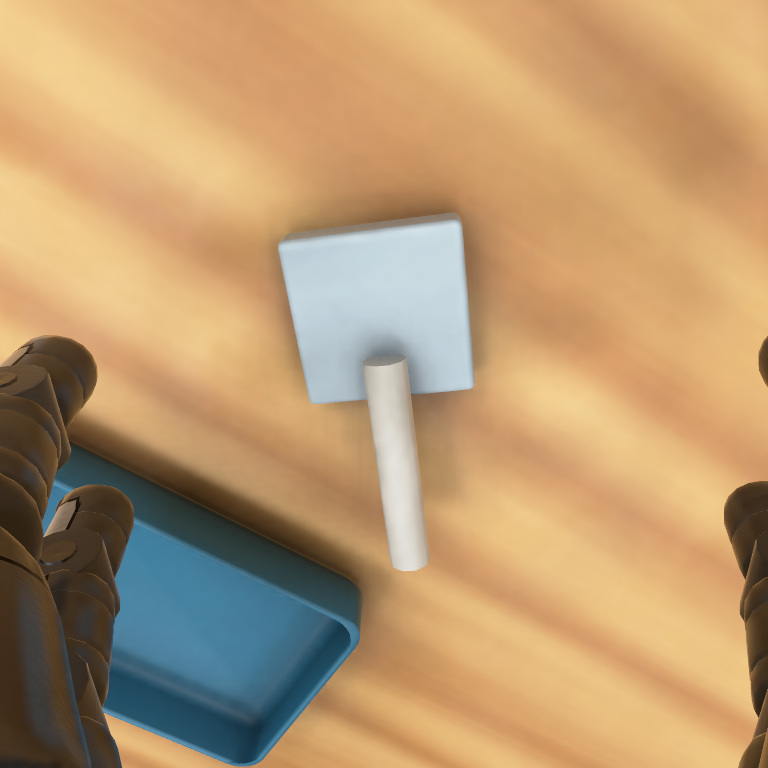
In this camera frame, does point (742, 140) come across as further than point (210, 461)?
No

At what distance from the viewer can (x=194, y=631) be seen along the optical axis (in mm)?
236

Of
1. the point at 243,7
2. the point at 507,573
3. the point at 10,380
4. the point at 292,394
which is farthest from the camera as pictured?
the point at 507,573

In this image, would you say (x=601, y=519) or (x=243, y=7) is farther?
(x=601, y=519)

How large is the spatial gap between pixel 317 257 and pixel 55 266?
7.9 cm

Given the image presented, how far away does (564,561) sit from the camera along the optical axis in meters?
0.217

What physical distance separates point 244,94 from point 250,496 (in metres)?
0.123

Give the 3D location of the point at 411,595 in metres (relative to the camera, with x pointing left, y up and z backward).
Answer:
(-0.010, -0.076, -0.227)

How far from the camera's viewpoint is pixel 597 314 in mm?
179

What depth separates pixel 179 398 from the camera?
19.7 centimetres

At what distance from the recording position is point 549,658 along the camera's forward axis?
237 millimetres

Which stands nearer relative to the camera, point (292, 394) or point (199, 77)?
point (199, 77)

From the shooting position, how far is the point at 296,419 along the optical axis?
0.199 m

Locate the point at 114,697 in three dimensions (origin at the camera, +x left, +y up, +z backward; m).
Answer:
(0.100, -0.116, -0.234)

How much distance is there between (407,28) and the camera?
0.151 meters

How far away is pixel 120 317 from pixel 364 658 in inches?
6.04

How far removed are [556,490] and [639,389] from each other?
0.138ft

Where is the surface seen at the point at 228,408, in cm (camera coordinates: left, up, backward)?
(4.9, -0.8, -19.8)

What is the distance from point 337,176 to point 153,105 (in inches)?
1.95

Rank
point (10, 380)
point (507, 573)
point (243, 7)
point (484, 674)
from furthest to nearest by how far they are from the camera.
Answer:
point (484, 674), point (507, 573), point (243, 7), point (10, 380)

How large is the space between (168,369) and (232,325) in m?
0.026

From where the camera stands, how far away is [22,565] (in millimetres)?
67

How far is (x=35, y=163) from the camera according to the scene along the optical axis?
0.169m
